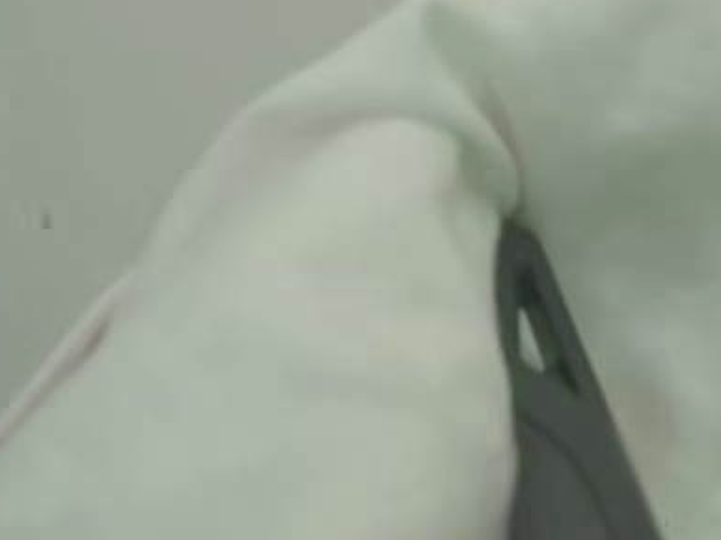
Let me know the depth of the spot at pixel (49, 142). Tell me briefly.
Roughly 17.1 in.
Depth to the spot at pixel (4, 148), please. Tell me briefly.
About 17.1 in.
Please determine how far apart the spot at pixel (64, 291) and the spot at pixel (49, 94) are. Tell me briefly.
It comes to 3.7 in.
How far off is the spot at pixel (64, 291) from whoever took this picture? Tell me briefly.
It's roughly 17.8 in from the lens.
Judging from the image, how far is the spot at pixel (4, 148) from the spot at pixel (49, 142)? Tell me briefly.
The distance is about 0.8 in.
How far does the camera sit from the spot at pixel (49, 94)? Tell me briefly.
I'd say 16.9 in.
